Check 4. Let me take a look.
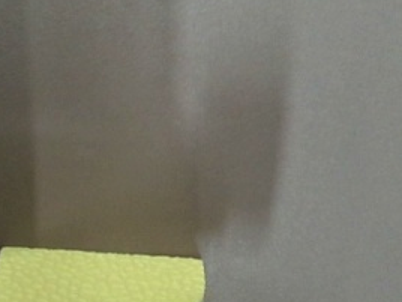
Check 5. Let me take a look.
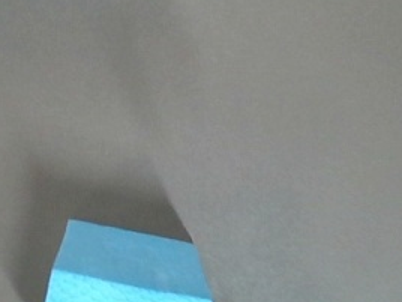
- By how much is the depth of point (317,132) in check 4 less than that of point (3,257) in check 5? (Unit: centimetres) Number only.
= 9.1
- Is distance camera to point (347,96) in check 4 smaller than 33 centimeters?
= Yes
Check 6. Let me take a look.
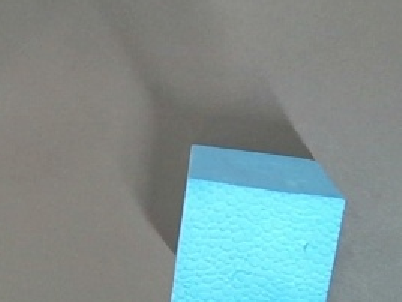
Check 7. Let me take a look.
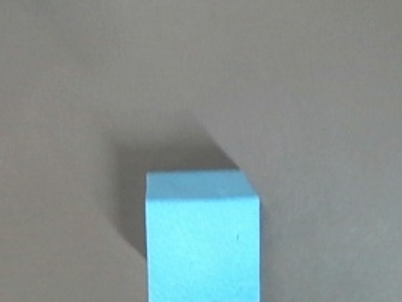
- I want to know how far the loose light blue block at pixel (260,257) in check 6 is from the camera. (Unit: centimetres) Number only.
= 23.0
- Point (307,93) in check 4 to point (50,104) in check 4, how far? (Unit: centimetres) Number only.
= 7.1
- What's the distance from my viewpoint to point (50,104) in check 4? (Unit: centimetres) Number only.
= 15.7
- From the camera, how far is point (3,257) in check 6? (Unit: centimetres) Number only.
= 29.6
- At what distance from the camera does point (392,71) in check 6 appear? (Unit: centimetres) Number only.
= 27.5
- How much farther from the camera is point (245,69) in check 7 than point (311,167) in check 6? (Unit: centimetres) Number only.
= 8.6
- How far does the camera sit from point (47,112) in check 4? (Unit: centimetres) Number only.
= 15.7
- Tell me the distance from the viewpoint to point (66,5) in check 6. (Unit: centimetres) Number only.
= 26.8
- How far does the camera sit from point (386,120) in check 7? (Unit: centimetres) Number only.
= 36.8
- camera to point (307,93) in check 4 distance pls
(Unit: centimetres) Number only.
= 16.7
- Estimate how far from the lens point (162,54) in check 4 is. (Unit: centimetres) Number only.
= 15.8
